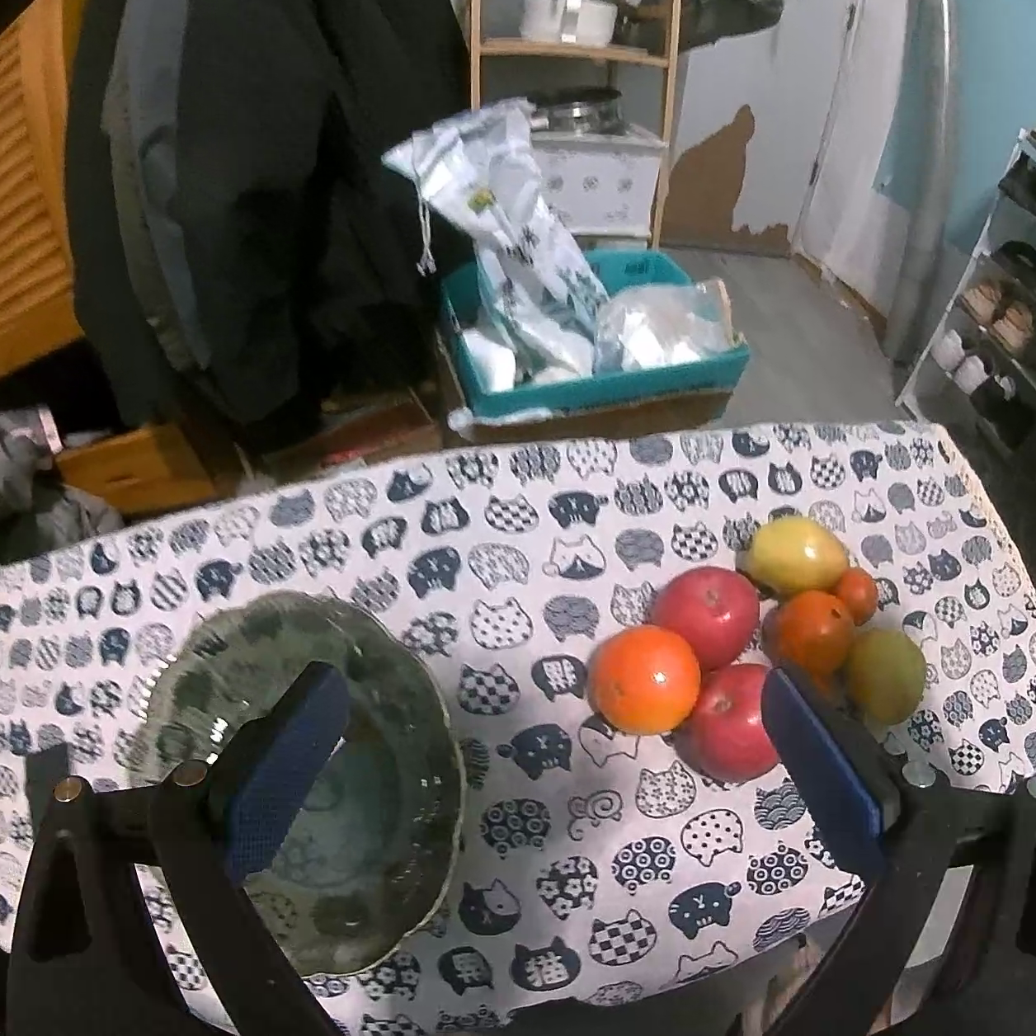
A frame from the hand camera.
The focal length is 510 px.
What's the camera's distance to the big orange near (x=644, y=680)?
It's 0.272 m away.

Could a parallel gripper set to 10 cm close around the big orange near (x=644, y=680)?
yes

